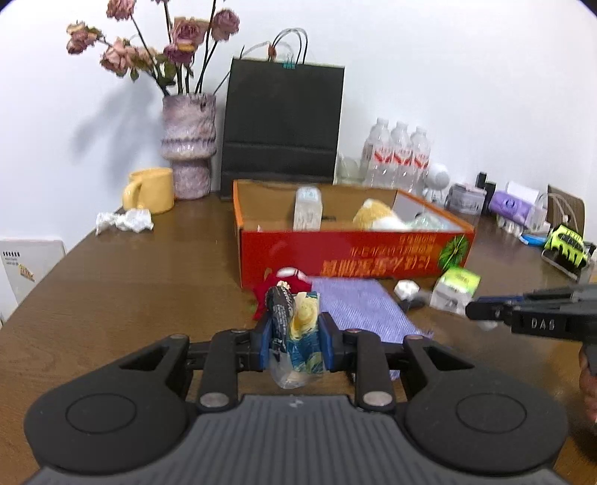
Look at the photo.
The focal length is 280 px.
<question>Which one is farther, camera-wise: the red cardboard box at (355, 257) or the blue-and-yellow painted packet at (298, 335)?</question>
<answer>the red cardboard box</answer>
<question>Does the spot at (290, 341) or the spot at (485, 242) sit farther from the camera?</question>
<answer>the spot at (485, 242)</answer>
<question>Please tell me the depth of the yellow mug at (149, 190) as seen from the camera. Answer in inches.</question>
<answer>18.5 inches</answer>
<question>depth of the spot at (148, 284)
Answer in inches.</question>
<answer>11.2 inches</answer>
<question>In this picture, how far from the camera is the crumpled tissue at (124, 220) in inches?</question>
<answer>16.0 inches</answer>
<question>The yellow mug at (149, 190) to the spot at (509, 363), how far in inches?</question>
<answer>23.9 inches</answer>
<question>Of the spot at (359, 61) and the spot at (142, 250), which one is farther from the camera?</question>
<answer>the spot at (359, 61)</answer>
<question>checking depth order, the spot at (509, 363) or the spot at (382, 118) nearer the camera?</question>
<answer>the spot at (509, 363)</answer>
